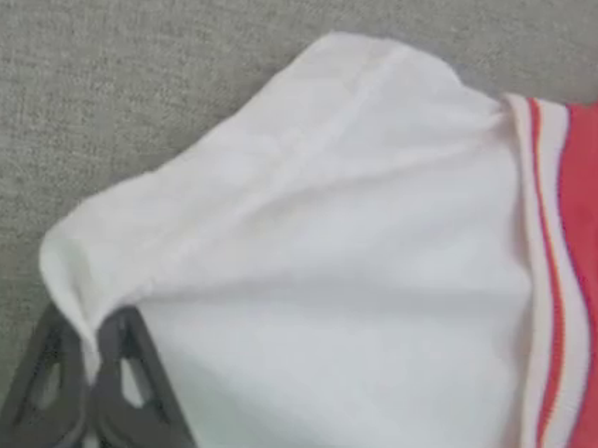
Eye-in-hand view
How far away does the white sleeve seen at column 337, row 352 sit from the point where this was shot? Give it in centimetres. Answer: about 14.4 centimetres
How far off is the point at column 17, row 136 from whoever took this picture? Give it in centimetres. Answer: about 13.6 centimetres
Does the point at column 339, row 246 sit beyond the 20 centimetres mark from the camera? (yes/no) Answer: no
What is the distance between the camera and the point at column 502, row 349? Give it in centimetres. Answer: about 17.1 centimetres
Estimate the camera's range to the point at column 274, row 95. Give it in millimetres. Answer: about 163 millimetres
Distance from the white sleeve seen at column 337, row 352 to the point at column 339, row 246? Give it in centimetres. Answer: about 2.1 centimetres
